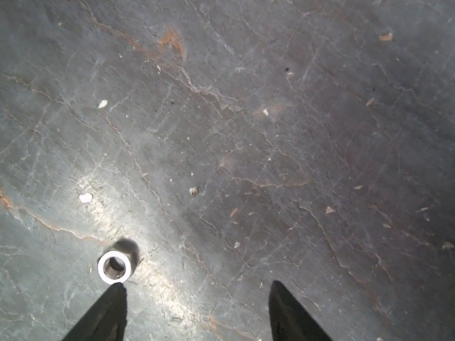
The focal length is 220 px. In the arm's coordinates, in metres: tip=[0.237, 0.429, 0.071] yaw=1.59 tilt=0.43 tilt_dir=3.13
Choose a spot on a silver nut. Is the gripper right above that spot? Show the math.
Silver nut: pixel (114, 267)
Going straight down, the gripper lands at: (193, 247)
Error right in the picture ≈ -0.054 m
Error up in the picture ≈ -0.012 m
Picture right, in the arm's axes = (cos(yaw), sin(yaw)) = (cos(1.59), sin(1.59)) = (-0.019, 1.000)
Picture up, in the arm's axes = (-sin(yaw), cos(yaw)) = (-1.000, -0.019)
Move = error right × picture right + error up × picture up = -0.054 × (-0.019, 1.000) + (-0.012) × (-1.000, -0.019) = (0.013, -0.054) m
Goal = tip + move = (0.237, 0.429) + (0.013, -0.054) = (0.250, 0.375) m
Distance to move = √(0.013² + (-0.054)²) = 0.056 m
Lined up (within 0.02 m)? 0.056 ≥ 0.02, so no
